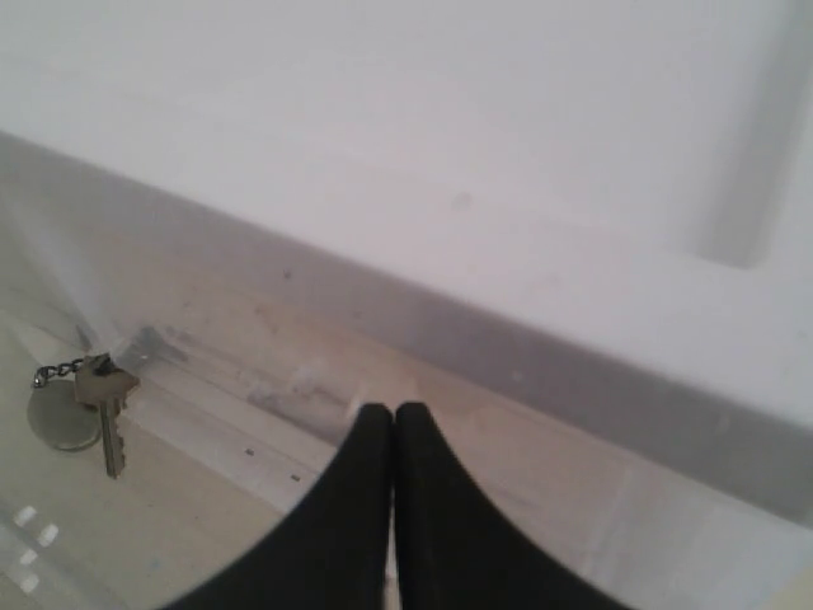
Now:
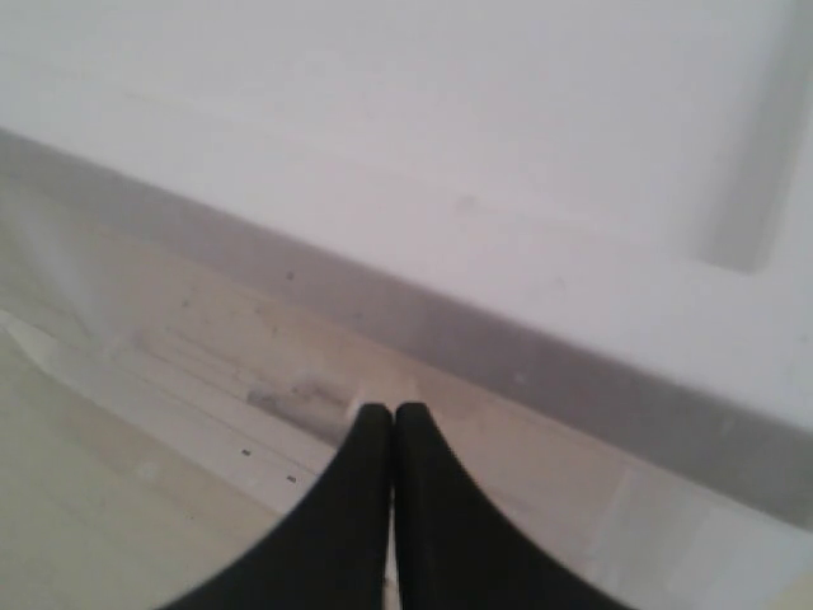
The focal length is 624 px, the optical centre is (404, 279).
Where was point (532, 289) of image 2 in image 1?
[529, 287]
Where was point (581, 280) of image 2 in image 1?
[578, 277]
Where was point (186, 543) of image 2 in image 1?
[191, 543]
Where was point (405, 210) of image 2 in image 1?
[403, 209]
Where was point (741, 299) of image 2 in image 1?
[738, 295]
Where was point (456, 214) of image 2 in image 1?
[453, 212]
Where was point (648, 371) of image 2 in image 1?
[645, 368]
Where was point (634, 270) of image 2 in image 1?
[631, 267]
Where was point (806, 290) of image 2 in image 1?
[803, 286]
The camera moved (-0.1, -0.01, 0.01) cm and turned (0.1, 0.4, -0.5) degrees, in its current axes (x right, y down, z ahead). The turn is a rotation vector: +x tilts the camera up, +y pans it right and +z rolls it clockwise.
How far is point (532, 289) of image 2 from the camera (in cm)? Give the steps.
Match in image 1: (529, 287)
Lens distortion: small
Corrected for the turn = (529, 287) rotated by (-0.1, -0.4, 0.5) degrees = (524, 289)
Disparity in x = 524 - 532 = -8 px, too small to triangulate
Estimated depth ≈ 8.1 cm
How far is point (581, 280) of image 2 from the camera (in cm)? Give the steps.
Match in image 1: (578, 277)
Lens distortion: small
Corrected for the turn = (578, 277) rotated by (-0.1, -0.4, 0.5) degrees = (573, 280)
Disparity in x = 573 - 581 = -8 px, too small to triangulate
Estimated depth ≈ 8.2 cm
